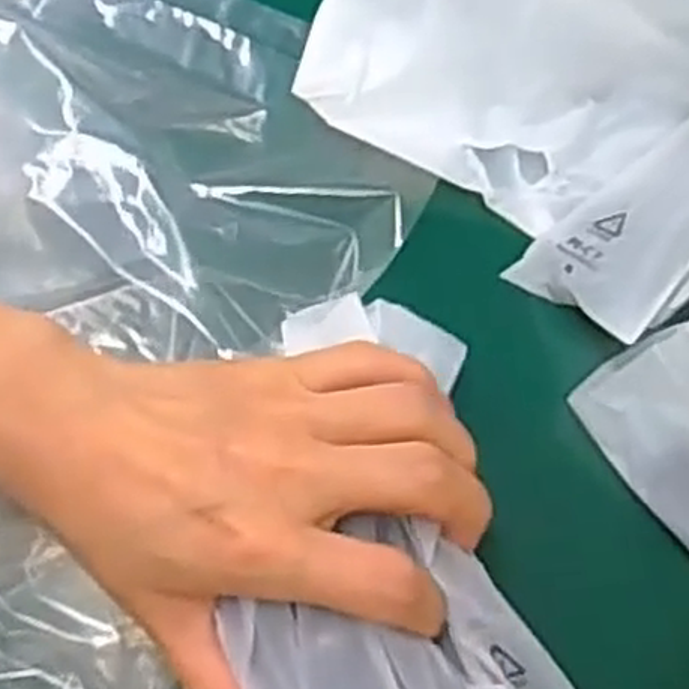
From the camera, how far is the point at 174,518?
0.309 metres

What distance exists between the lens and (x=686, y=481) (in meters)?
0.363

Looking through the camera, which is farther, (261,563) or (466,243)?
(466,243)

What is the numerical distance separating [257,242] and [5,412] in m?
0.114

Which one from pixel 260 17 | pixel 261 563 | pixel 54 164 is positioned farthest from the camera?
pixel 260 17

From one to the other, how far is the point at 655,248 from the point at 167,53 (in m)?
0.198

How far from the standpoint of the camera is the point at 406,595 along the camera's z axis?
0.307m

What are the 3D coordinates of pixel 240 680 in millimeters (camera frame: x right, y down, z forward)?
(-30, 94, 318)

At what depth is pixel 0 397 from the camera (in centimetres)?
31.1

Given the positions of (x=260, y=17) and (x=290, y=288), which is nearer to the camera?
(x=290, y=288)

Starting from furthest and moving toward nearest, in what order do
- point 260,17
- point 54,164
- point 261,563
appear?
point 260,17 > point 54,164 > point 261,563

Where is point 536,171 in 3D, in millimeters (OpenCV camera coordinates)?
(71, -64, 406)

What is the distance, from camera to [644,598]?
0.373 m

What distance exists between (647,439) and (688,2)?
0.176m

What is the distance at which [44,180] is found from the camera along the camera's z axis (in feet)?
1.234

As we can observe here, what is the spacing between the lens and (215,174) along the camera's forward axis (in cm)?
39.0

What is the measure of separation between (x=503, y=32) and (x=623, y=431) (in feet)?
0.498

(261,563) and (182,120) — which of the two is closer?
(261,563)

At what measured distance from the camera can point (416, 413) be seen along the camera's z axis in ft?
1.062

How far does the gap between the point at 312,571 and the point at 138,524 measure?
51 mm

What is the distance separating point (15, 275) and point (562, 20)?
0.220 m

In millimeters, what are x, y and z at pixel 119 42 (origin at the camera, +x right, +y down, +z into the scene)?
(-88, -118, 418)

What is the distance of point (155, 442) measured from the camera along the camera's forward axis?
1.037 feet
